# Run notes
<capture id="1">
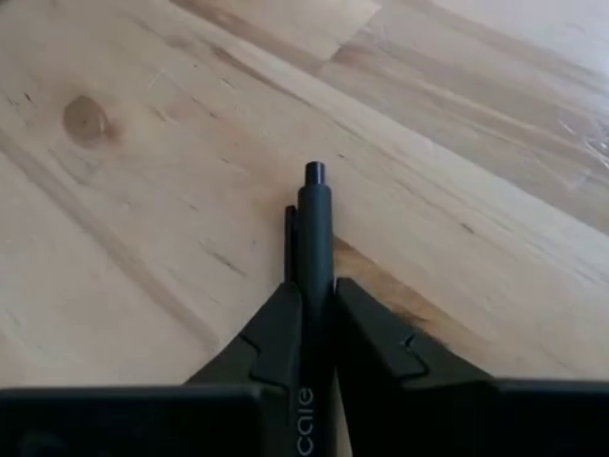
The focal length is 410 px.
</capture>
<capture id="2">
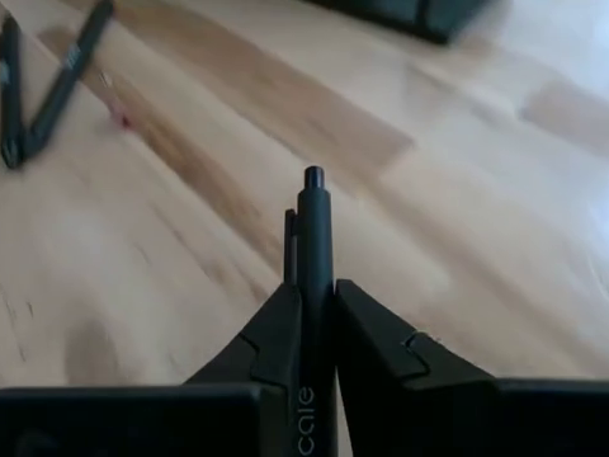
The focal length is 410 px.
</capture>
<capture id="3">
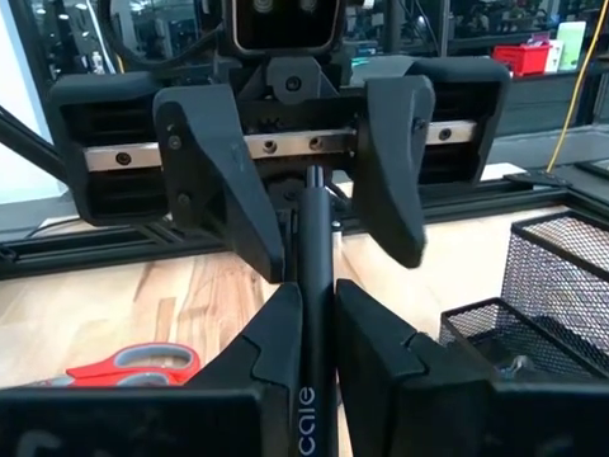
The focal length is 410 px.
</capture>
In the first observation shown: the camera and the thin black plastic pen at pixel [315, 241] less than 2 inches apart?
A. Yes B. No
B.
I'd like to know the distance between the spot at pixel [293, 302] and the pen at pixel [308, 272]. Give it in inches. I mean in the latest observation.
0.5 inches
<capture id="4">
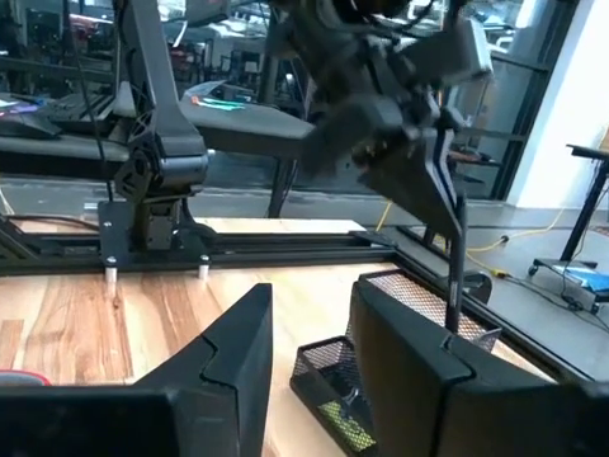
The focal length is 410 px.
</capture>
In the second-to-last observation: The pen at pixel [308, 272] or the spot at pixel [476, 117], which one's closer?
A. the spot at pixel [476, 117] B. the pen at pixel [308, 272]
B.
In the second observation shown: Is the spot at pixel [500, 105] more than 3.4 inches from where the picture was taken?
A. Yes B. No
A.
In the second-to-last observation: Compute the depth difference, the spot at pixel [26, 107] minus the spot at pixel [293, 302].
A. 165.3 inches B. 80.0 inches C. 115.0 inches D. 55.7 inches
C.
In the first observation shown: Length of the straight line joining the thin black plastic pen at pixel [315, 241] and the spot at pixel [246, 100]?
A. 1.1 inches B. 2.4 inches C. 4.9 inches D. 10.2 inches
B.
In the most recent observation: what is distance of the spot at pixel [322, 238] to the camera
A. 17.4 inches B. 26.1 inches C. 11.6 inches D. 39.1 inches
B.
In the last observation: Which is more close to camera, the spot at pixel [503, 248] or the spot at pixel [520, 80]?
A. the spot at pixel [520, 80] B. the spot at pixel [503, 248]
B.
